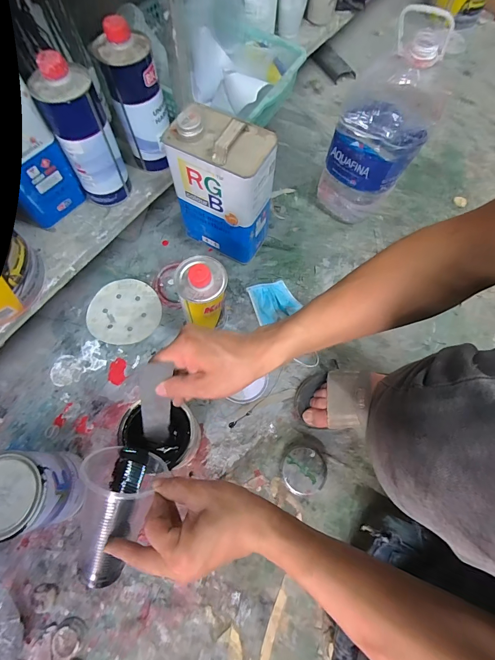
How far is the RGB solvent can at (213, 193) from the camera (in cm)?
63.0
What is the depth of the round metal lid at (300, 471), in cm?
56.8
